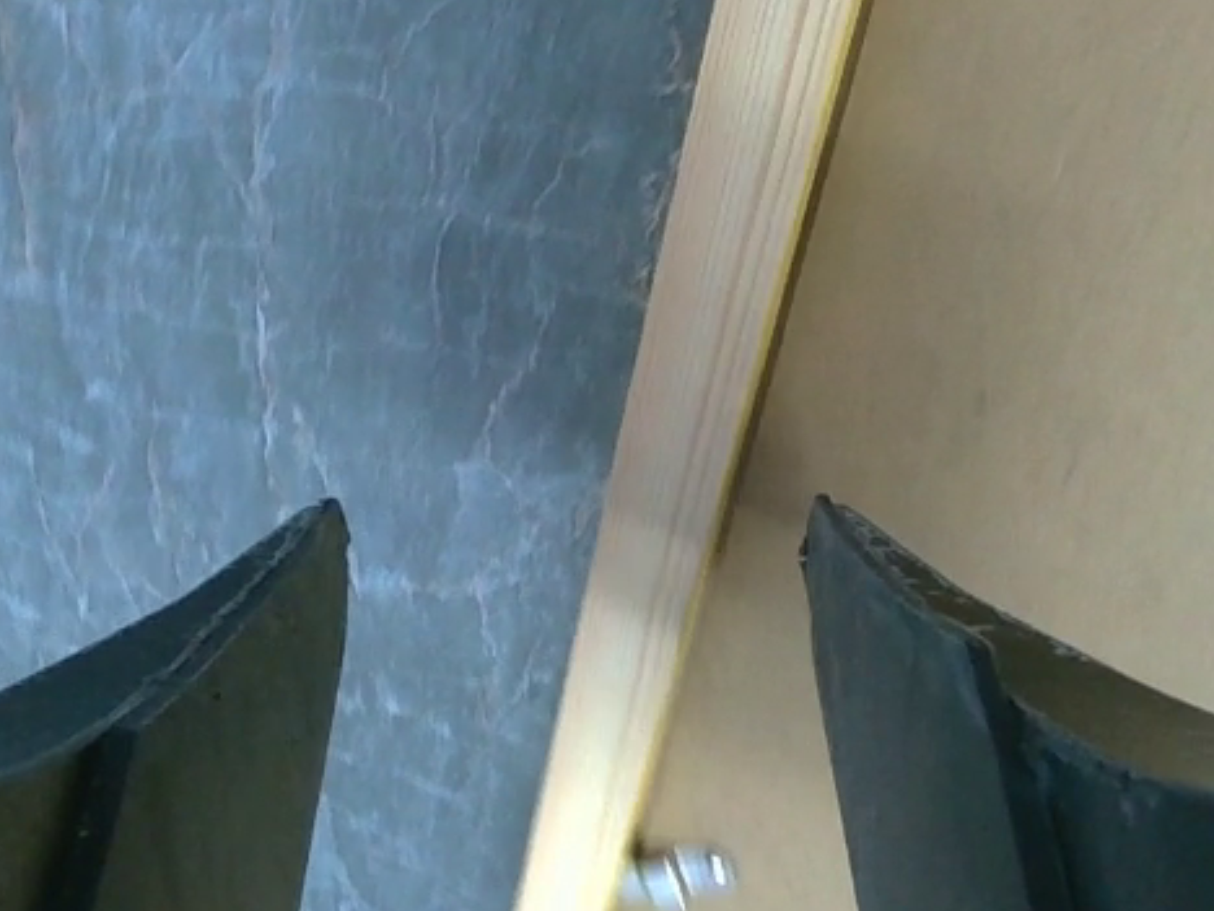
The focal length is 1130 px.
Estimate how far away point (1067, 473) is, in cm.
14.6
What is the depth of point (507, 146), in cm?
16.3
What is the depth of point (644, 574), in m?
0.17
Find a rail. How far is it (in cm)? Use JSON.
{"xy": [722, 284], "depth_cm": 15.1}
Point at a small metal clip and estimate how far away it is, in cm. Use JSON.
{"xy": [675, 878], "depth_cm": 19.7}
